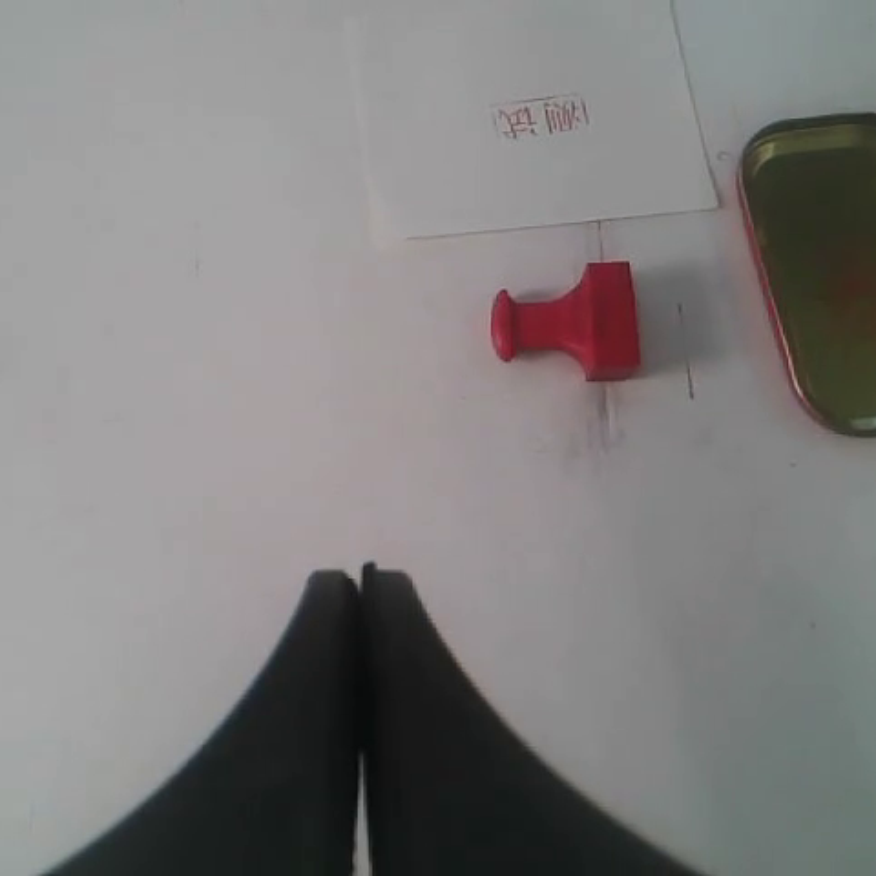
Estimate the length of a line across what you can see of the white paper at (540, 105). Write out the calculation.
Physical size ≈ 14.1 cm
Edge pixels: (360, 123), (689, 91)
Size in the image = √((689 − 360)² + (123 − 91)²) = 331 px
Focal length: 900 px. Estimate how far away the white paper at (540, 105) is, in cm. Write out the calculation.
Distance from the camera = focal length × physical size / size in the image = 900 × 14.1 / 331 = 38.3 cm
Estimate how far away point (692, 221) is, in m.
0.37
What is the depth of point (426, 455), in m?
0.34
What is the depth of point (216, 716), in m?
0.31
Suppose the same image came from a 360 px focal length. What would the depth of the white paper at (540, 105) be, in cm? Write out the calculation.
Distance from the camera = focal length × physical size / size in the image = 360 × 14.1 / 331 = 15.3 cm
